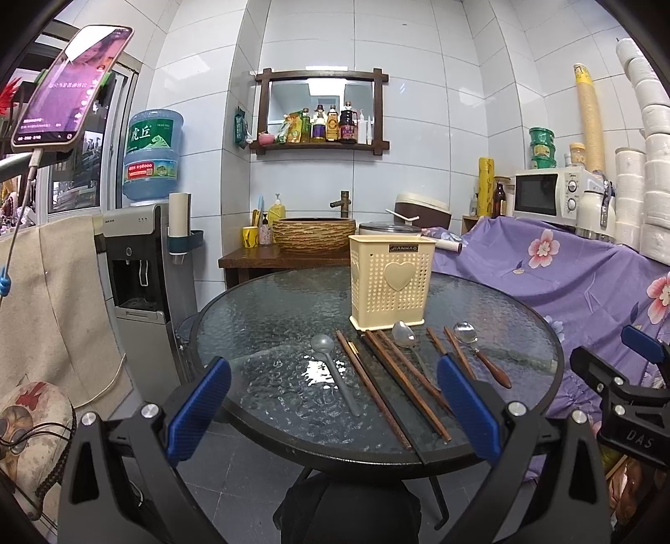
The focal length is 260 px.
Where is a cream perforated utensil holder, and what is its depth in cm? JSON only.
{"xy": [392, 285], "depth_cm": 42.1}
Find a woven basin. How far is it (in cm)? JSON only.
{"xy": [312, 234], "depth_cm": 103.0}
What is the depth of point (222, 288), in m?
1.12
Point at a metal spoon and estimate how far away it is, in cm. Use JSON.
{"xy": [404, 335], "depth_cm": 38.7}
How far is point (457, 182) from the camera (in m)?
1.38
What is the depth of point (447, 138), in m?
1.30
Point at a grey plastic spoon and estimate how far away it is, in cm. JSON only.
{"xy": [333, 368], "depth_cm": 33.3}
